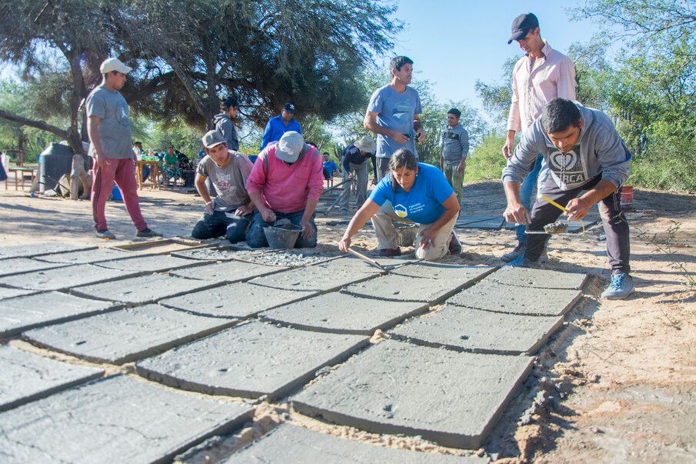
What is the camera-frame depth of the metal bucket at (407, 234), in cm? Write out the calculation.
Edges: (406, 222), (406, 247)
Actual size across the line of sight ~ 21.3 cm
Size in pixels = 247 - 222 = 25 px
Focal length ~ 590 px
Depth = focal length * actual size / size in pixels = 590 * 21.3 / 25 = 502.7 cm
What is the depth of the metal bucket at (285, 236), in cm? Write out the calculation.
Edges: (264, 229), (299, 234)
Actual size across the line of sight ~ 30.3 cm
Size in pixels = sqrt((299 - 264)**2 + (234 - 229)**2) = 35 px
Depth = focal length * actual size / size in pixels = 590 * 30.3 / 35 = 510.8 cm
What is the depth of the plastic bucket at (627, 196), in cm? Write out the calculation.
Edges: (628, 185), (626, 210)
Actual size across the line of sight ~ 24.7 cm
Size in pixels = sqrt((628 - 626)**2 + (210 - 185)**2) = 25 px
Depth = focal length * actual size / size in pixels = 590 * 24.7 / 25 = 582.9 cm
